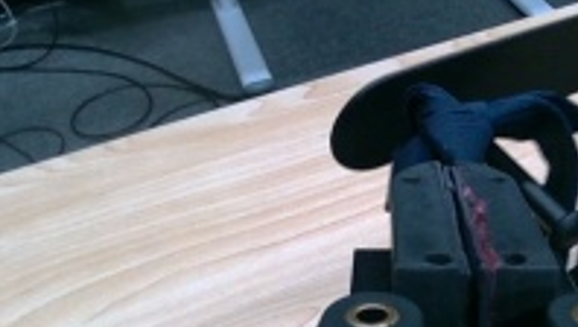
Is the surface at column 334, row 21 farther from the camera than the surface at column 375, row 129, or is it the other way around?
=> The surface at column 334, row 21
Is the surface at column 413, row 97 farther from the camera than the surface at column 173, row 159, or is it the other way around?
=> The surface at column 173, row 159
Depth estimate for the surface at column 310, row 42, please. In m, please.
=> 1.56 m
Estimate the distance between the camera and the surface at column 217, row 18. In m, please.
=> 1.63 m
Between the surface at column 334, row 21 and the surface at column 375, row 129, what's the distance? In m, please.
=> 1.54 m
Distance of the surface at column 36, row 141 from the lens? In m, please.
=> 1.42 m
